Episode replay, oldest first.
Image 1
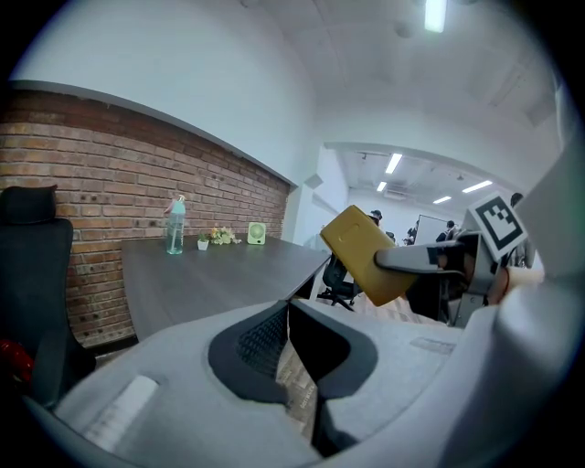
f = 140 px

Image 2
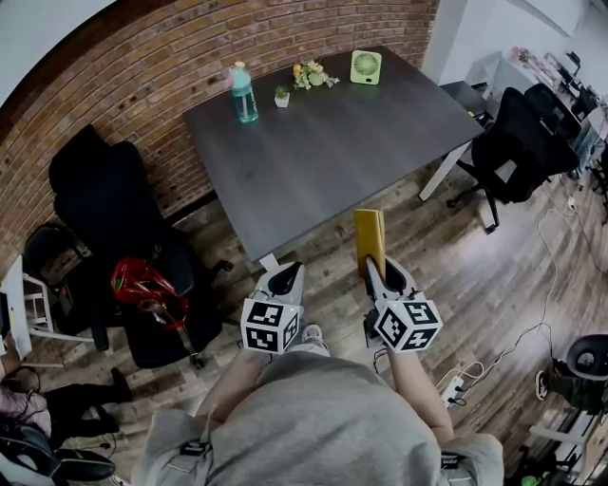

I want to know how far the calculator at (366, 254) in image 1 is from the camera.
Roughly 0.6 ft from the viewpoint.
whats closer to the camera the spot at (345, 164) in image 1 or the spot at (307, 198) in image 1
The spot at (307, 198) in image 1 is closer.
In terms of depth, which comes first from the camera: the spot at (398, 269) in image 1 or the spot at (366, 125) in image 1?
Closer: the spot at (398, 269) in image 1
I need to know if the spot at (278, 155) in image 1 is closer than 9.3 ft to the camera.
yes
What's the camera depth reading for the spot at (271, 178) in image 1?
Close to 4.9 ft.
